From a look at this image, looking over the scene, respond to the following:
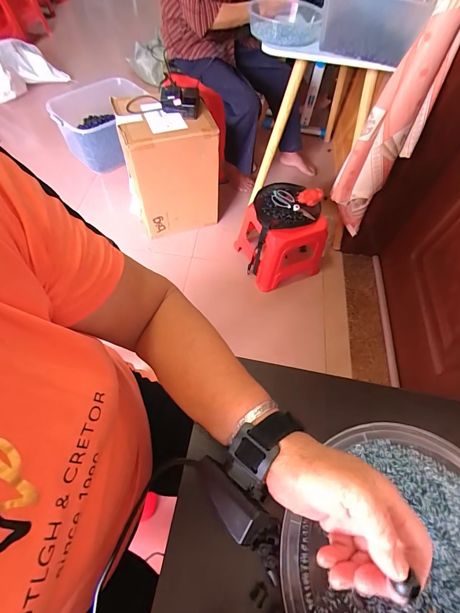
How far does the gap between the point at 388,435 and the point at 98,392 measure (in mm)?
293

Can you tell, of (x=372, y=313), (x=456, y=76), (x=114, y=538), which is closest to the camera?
(x=114, y=538)

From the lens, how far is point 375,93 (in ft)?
3.167

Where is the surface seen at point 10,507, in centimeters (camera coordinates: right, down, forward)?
(-14.0, 12.8, 19.3)

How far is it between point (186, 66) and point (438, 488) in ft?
5.264

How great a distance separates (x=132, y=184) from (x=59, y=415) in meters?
1.278

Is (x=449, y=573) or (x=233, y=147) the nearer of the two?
(x=449, y=573)

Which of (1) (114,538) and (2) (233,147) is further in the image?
(2) (233,147)

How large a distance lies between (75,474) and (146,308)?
0.523 feet

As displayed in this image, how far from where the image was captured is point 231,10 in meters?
1.040

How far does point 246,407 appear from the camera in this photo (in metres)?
0.260

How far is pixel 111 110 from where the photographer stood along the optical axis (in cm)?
168.8

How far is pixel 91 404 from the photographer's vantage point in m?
0.247

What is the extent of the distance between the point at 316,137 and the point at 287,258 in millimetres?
1024

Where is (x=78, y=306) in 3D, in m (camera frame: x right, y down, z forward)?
(-0.125, 0.000, 0.251)

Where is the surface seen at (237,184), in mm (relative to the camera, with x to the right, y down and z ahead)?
(38, -659, 1632)

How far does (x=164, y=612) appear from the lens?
28.3 centimetres

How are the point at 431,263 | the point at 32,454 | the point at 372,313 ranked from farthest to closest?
the point at 372,313 → the point at 431,263 → the point at 32,454

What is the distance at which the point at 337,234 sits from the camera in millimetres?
1417

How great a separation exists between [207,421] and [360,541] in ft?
0.498

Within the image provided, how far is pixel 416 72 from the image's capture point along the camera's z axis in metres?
0.788

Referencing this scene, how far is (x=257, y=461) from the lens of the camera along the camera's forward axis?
237 millimetres

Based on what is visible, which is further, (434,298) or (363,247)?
(363,247)
